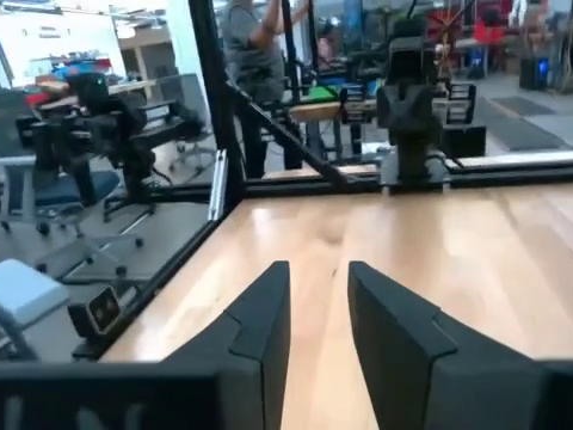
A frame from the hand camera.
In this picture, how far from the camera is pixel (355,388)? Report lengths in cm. 32.1
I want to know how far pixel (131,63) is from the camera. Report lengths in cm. 451.1
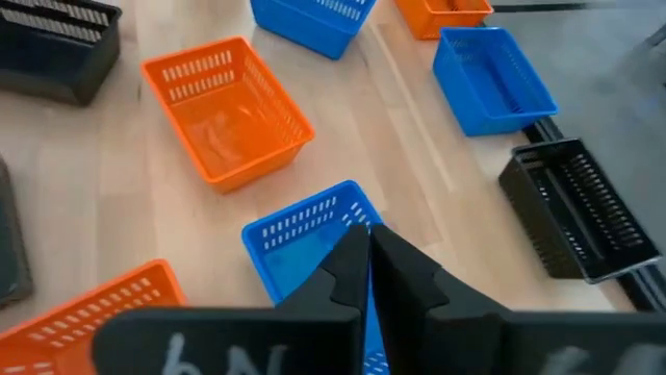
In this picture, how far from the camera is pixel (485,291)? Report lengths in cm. 34.4
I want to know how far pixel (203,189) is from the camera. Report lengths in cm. 33.5
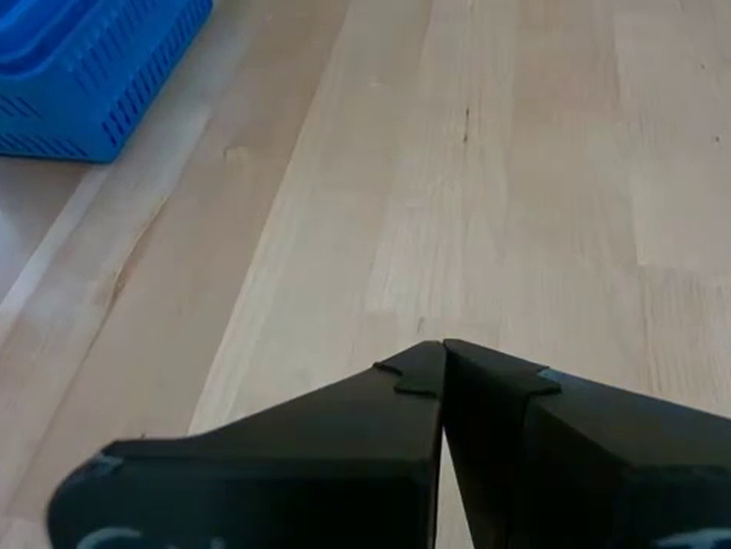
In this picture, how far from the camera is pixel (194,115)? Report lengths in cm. 25.5
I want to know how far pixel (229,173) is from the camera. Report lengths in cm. 22.9
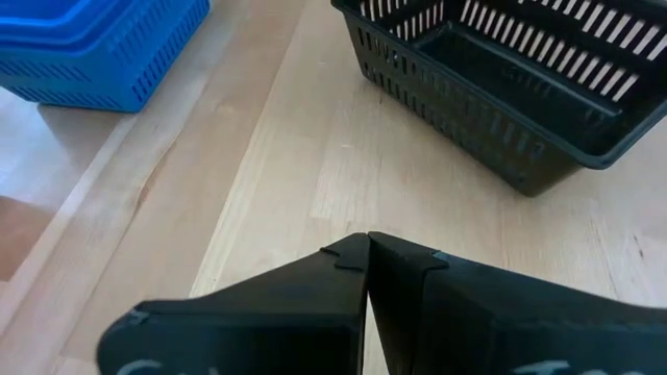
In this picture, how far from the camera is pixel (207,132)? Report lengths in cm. 21.9
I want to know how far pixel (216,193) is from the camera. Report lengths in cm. 19.2
